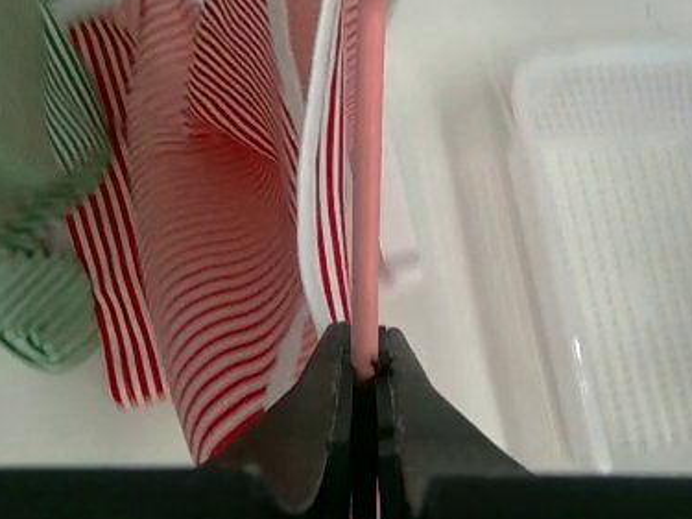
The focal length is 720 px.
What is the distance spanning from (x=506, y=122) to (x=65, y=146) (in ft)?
1.154

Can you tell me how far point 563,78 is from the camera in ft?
1.775

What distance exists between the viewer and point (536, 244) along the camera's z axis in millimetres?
592

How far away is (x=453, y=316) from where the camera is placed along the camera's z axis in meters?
0.563

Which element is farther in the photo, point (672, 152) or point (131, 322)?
point (672, 152)

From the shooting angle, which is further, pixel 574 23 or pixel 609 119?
pixel 574 23

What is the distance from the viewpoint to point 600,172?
0.615m

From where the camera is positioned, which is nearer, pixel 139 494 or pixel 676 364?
pixel 139 494

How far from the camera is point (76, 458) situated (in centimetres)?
48.8

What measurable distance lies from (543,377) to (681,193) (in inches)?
8.62

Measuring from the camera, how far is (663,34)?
0.671m

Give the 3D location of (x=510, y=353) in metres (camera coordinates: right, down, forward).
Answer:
(0.130, 0.074, 0.566)

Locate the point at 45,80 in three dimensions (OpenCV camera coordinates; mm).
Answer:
(-191, -114, 462)

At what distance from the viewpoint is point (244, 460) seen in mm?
82

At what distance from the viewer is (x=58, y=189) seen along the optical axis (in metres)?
0.489

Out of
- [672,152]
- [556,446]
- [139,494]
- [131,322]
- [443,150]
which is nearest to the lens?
[139,494]

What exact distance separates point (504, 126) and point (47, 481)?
608 millimetres

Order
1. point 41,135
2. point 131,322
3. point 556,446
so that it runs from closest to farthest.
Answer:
point 41,135, point 131,322, point 556,446

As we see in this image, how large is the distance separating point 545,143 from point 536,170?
115mm

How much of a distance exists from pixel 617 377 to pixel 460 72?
0.287 metres

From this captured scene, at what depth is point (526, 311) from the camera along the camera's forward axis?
0.577 m

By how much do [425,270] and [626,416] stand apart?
0.202 metres

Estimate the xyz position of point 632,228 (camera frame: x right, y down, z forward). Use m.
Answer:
(0.248, -0.027, 0.611)
